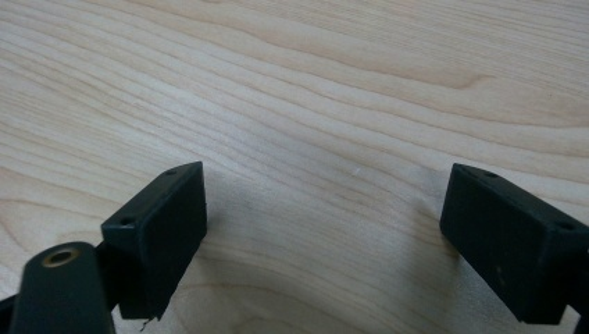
**Compare the point at (528, 112) with the point at (260, 233): which one is closer to the camera?**
The point at (260, 233)

**how far is it the point at (186, 235) to the point at (309, 138)**
2.3 inches

**How far off is the point at (556, 64) from whoever took this picture?**
5.3 inches

**camera to the point at (186, 235) distance pls**
3.1 inches

